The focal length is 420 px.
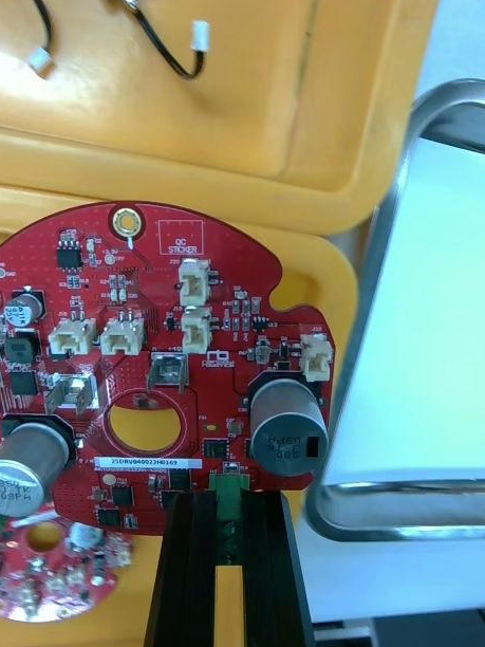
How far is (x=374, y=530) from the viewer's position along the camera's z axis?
10.16 inches

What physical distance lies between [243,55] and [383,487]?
270mm

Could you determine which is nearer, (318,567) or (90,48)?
(90,48)

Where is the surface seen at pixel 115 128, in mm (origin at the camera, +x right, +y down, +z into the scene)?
(-57, -88, 181)

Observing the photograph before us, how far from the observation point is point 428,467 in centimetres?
29.3

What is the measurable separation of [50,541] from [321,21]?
30.3 cm

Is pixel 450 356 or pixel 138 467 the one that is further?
pixel 450 356

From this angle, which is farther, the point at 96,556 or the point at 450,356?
the point at 450,356

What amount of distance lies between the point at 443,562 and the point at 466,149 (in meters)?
0.304

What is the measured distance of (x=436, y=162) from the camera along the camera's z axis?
8.64 inches

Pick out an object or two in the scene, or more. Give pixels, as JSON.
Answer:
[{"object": "red circuit board", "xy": [156, 329]}]

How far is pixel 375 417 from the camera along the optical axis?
10.50 inches

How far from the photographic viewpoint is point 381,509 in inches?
10.65

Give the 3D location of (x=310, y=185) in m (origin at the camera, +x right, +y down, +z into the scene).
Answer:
(0.026, -0.054, 0.160)

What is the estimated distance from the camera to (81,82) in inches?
6.80

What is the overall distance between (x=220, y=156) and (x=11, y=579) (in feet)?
0.840

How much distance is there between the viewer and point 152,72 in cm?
17.8

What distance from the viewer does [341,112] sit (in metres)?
0.157
